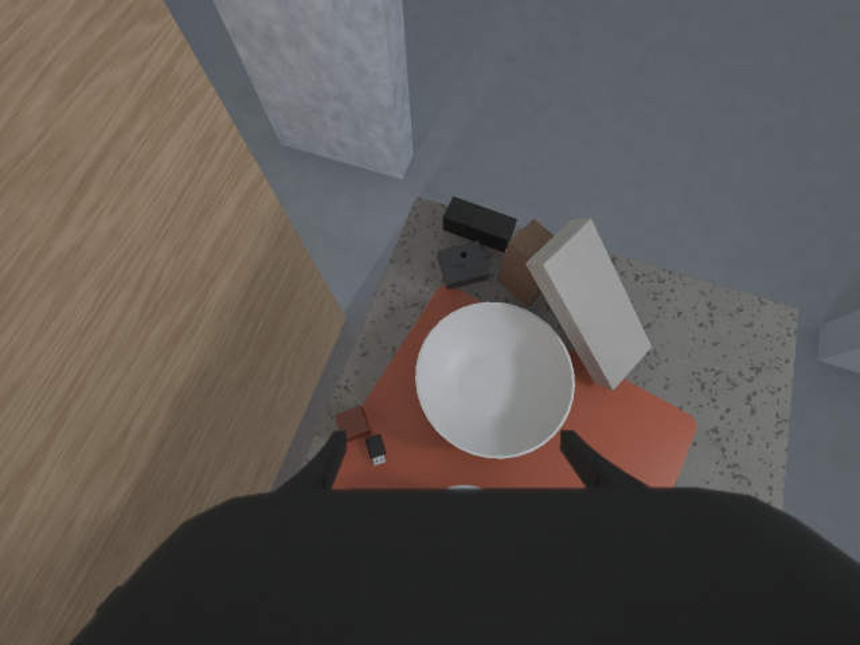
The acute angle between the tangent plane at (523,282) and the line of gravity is 0°.
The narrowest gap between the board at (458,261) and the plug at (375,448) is 0.214 m.
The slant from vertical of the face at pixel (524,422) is 48°.
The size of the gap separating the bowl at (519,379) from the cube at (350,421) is 0.072 m.
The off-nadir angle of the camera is 19°.
